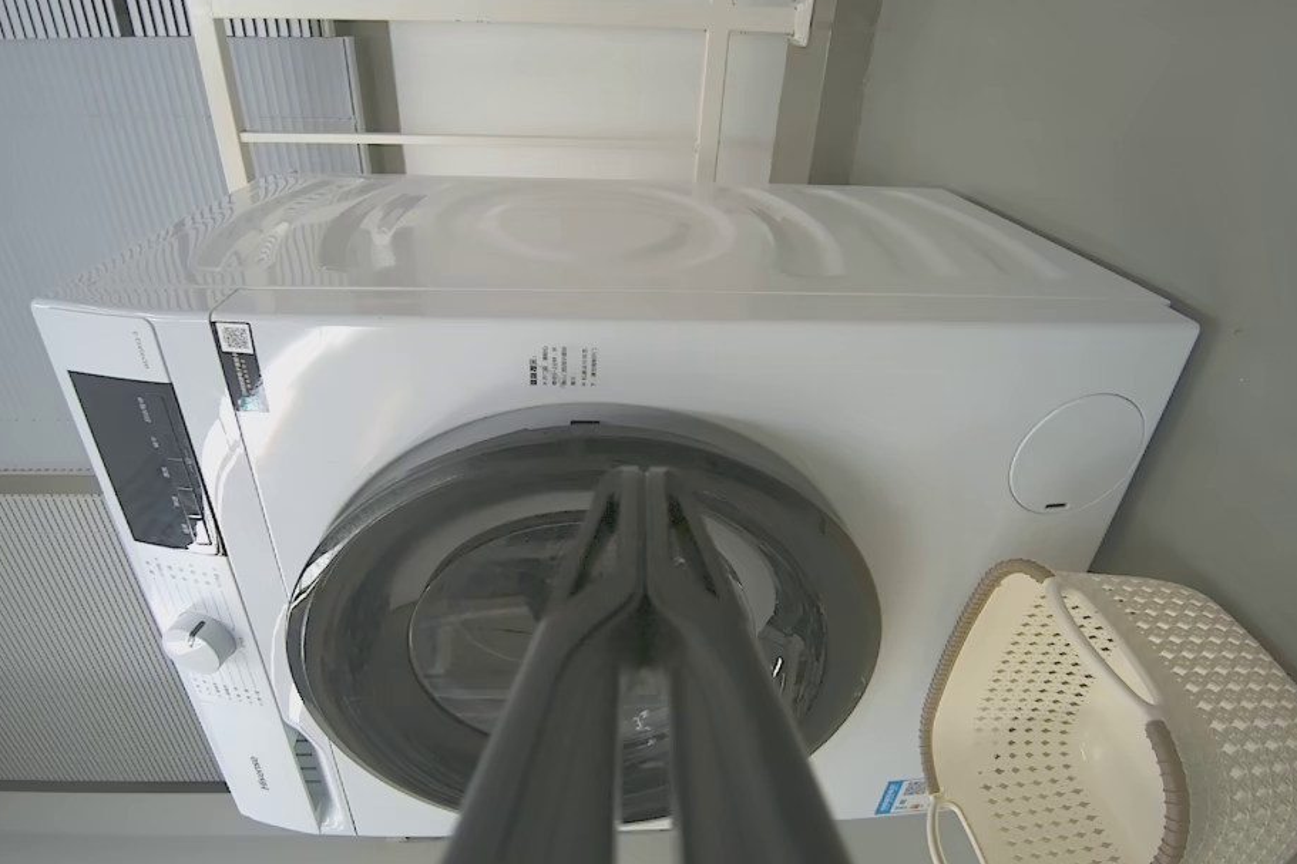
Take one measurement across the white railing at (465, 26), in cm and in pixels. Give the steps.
True size ≈ 85.2 cm
Edges: (190, 26), (809, 26)
Apparent size = 809 − 190 = 619 px
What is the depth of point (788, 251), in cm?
55.0
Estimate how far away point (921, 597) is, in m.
0.554
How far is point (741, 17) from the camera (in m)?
1.024
